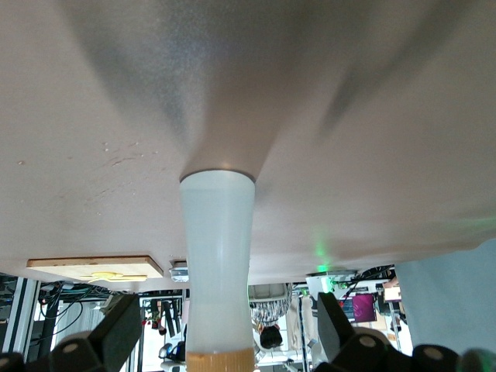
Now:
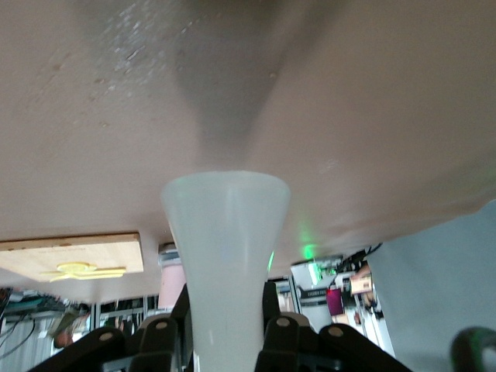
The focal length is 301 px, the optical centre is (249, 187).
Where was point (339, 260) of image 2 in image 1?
[353, 275]
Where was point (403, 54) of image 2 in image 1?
[293, 182]
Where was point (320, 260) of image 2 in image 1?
[333, 274]
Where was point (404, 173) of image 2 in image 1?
[364, 228]
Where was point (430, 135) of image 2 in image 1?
[363, 211]
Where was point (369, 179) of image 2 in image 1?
[332, 231]
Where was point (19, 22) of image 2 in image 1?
[38, 186]
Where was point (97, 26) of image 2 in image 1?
[79, 185]
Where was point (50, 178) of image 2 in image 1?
[73, 232]
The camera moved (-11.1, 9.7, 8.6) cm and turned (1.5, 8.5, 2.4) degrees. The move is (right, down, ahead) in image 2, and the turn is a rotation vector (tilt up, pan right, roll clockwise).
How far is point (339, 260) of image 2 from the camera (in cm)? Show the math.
Same point in image 1: (353, 275)
Lens distortion: small
Corrected for the turn = (353, 275) rotated by (-1.5, -8.5, -2.4) degrees = (309, 277)
Parallax in x = 309 - 339 = -30 px
Pixels from centre = 309 - 249 = 60 px
Depth = (focal length · move right - pixels from centre · move ahead) / parallax = (301 · (-11.1) - 60 · 8.6) / (-30) = (-3341.1 - 516) / (-30) = -3857.1 / (-30) = 128.6 cm
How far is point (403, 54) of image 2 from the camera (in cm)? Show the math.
Same point in image 1: (293, 182)
Lens distortion: small
Corrected for the turn = (293, 182) rotated by (-1.5, -8.5, -2.4) degrees = (248, 189)
Parallax in x = 248 - 403 = -155 px
Pixels from centre = 248 - 249 = -1 px
Depth = (focal length · move right - pixels from centre · move ahead) / parallax = (301 · (-11.1) - (-1) · 8.6) / (-155) = (-3341.1 - (-8.6)) / (-155) = -3332.5 / (-155) = 21.5 cm
